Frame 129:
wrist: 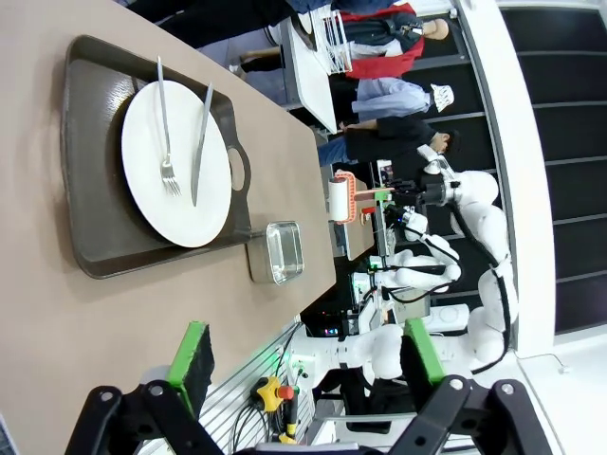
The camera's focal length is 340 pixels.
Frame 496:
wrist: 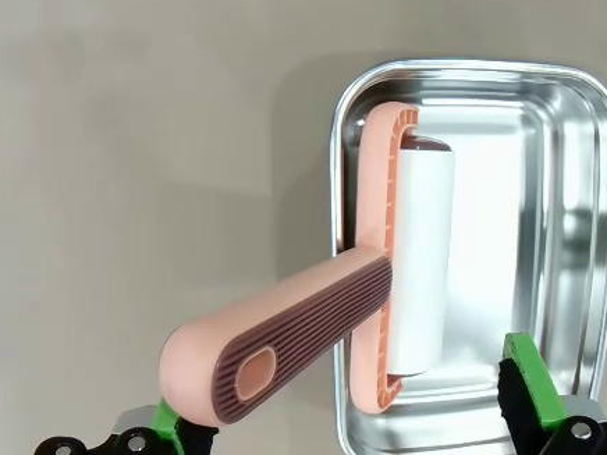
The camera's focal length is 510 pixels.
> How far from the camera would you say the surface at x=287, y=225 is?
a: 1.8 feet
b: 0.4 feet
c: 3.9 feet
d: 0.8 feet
d: 0.8 feet
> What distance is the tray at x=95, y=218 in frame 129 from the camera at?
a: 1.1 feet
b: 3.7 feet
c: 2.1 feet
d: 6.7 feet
a: 1.1 feet
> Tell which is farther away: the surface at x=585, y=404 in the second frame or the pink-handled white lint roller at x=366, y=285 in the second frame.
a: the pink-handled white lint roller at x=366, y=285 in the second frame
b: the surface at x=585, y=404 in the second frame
a: the pink-handled white lint roller at x=366, y=285 in the second frame
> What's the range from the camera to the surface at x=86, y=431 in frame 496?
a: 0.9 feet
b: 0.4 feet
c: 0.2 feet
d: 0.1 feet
a: 0.9 feet
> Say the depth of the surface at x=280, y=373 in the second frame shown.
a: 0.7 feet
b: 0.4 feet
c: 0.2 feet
b: 0.4 feet
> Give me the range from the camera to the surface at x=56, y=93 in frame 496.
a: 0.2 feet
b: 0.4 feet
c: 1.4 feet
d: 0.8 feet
d: 0.8 feet
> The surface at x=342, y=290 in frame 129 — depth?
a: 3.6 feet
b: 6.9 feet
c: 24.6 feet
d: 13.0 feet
b: 6.9 feet
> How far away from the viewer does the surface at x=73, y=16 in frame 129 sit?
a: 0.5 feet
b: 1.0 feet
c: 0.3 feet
b: 1.0 feet
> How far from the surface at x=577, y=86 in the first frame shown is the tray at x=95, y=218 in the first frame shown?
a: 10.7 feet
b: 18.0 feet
b: 18.0 feet
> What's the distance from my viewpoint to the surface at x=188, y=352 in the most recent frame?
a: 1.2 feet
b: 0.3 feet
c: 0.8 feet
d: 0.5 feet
b: 0.3 feet
